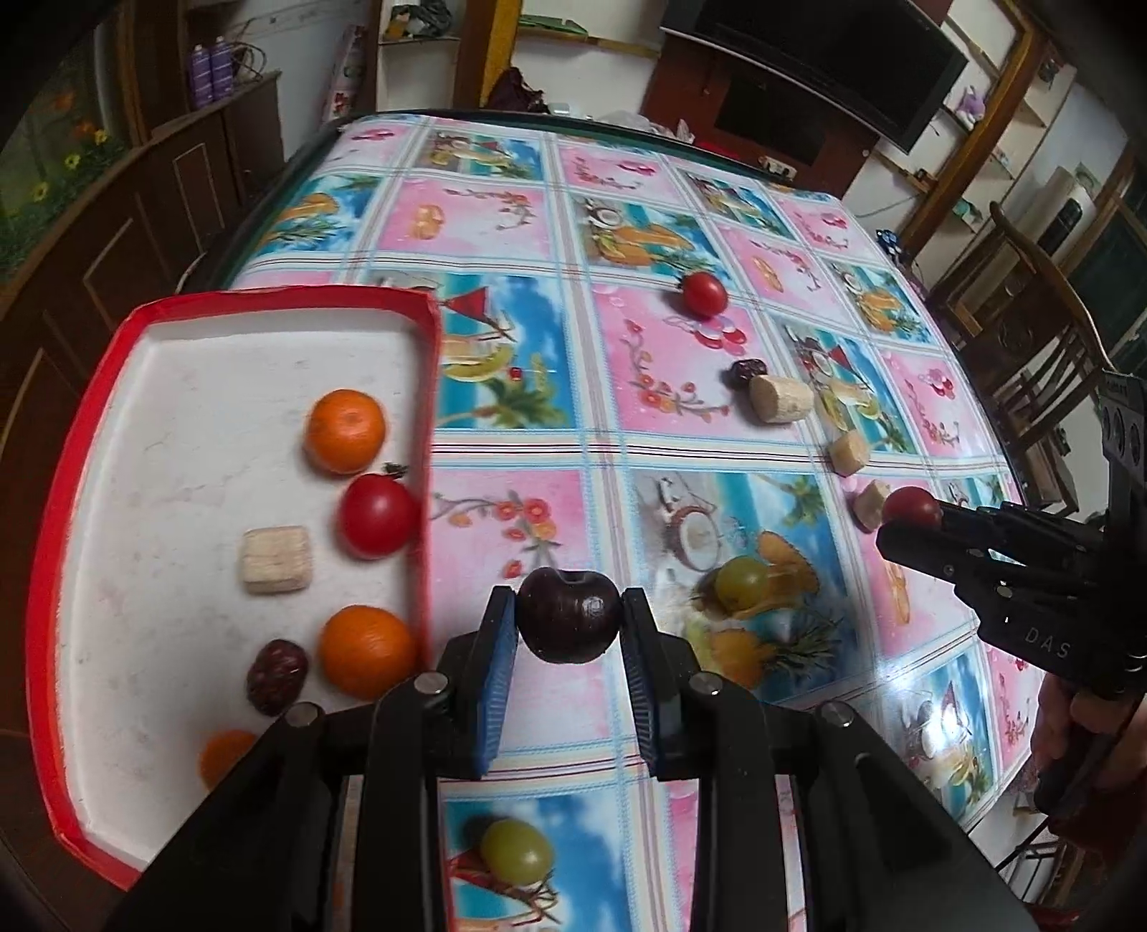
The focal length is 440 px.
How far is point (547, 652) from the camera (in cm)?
11.2
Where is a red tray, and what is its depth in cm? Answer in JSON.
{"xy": [431, 401], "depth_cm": 18.0}
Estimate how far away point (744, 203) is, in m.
0.43
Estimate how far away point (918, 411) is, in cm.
31.4
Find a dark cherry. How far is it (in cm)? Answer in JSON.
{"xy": [569, 614], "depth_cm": 10.9}
